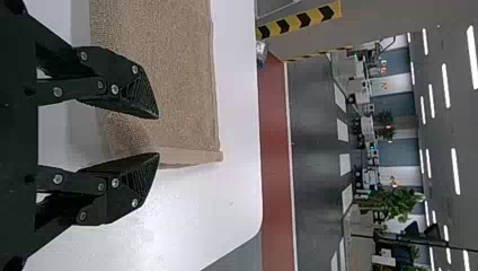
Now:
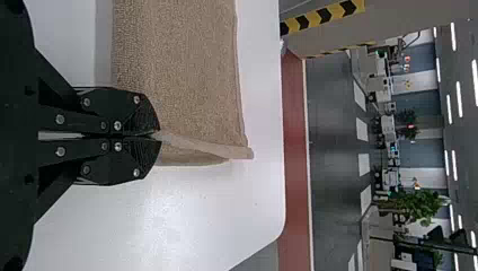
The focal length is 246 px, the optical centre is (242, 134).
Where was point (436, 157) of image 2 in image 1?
[412, 156]
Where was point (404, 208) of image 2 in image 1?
[383, 205]
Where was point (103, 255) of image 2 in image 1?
[76, 256]
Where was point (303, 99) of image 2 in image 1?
[285, 101]
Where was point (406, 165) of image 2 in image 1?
[384, 164]
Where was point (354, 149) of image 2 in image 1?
[335, 149]
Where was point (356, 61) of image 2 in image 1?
[336, 64]
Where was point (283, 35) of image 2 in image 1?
[264, 38]
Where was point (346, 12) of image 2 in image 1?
[325, 17]
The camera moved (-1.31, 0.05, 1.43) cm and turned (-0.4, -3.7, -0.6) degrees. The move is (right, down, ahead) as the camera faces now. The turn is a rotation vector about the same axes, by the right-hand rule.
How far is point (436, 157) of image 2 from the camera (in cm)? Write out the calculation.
Match in image 1: (412, 156)
Lens distortion: small
With the camera's turn undone = (412, 156) rotated by (0.4, 3.7, 0.6) degrees = (436, 157)
Parallax in x = 436 - 436 = 0 px, too small to triangulate
Estimated depth ~ 1214.7 cm
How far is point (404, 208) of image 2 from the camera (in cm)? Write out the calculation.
Match in image 1: (383, 205)
Lens distortion: small
With the camera's turn undone = (383, 205) rotated by (0.4, 3.7, 0.6) degrees = (404, 208)
Parallax in x = 404 - 404 = 0 px, too small to triangulate
Estimated depth ~ 756.6 cm
